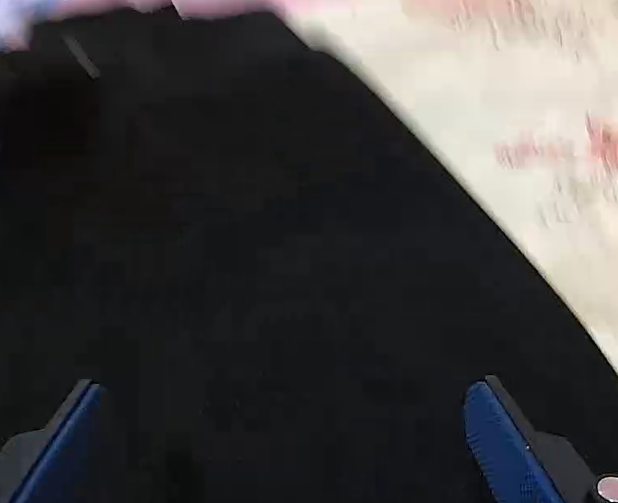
Operator: Judge whether the pants seen at (243, 244) lies more than 0.1 metres away from the camera. Reply YES or NO.
Robot: YES
Operator: Is it the blanket seen at (612, 203) or the spot at pixel (561, 107) that's farther from the camera?
Robot: The spot at pixel (561, 107)
Operator: Is the spot at pixel (600, 212) further back in the scene than the spot at pixel (308, 468)? Reply YES or NO.
Robot: YES
